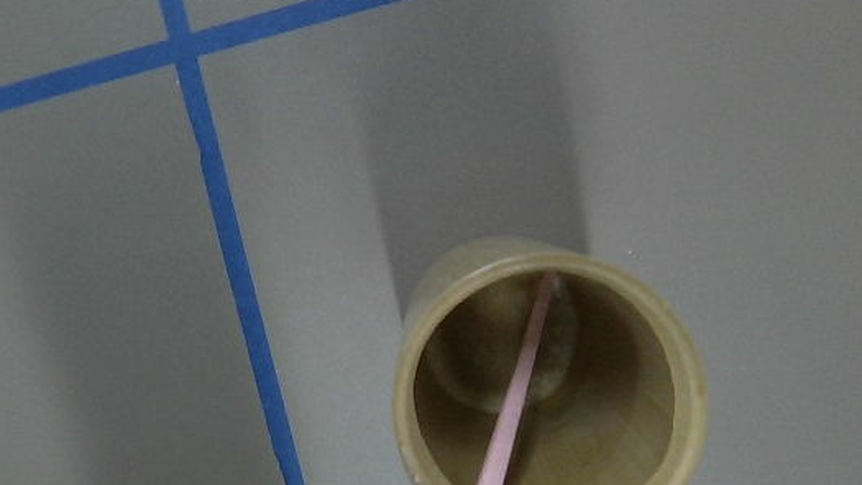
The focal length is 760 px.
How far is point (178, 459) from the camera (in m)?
0.342
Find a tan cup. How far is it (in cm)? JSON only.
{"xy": [613, 423], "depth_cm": 24.6}
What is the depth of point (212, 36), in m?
0.315
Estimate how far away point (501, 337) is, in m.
0.315
